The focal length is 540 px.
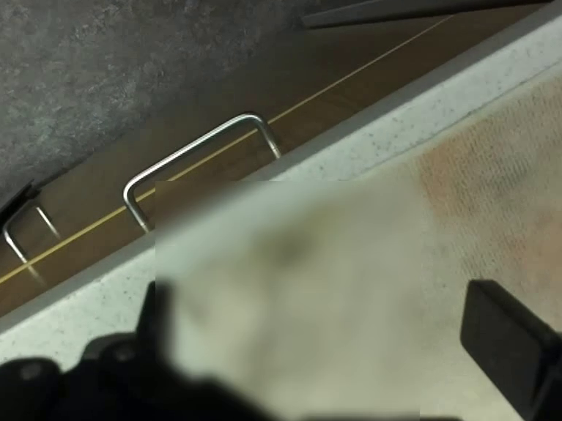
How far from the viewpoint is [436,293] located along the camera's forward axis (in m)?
0.281

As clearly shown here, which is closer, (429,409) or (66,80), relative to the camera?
(429,409)

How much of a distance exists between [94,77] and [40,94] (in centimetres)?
11.4

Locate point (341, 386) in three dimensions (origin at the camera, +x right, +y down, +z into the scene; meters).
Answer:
(0.032, 0.094, 0.288)

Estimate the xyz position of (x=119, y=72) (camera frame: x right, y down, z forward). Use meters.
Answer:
(-0.325, -0.279, 1.058)

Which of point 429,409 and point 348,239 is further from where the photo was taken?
point 429,409

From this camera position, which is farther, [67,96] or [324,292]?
[67,96]

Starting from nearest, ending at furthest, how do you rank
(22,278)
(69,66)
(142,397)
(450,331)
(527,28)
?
(142,397) < (527,28) < (450,331) < (22,278) < (69,66)

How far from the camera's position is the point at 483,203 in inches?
10.65

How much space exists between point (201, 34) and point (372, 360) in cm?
91.1

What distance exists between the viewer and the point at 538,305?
0.293 meters

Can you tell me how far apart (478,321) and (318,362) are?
138 mm

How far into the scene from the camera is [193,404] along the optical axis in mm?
89

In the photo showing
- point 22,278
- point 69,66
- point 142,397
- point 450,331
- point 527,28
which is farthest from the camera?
point 69,66

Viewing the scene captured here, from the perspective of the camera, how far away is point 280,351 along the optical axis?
0.905 feet

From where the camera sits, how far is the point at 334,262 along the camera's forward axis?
266 millimetres

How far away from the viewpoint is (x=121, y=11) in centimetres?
102.6

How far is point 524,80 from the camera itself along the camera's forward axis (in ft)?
0.846

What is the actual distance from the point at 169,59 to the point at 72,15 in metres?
0.202

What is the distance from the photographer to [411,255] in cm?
27.2

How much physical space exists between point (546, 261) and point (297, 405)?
0.476 feet

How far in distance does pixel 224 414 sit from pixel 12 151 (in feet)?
3.724

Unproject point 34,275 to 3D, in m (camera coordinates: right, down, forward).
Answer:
(-0.193, 0.051, 0.400)
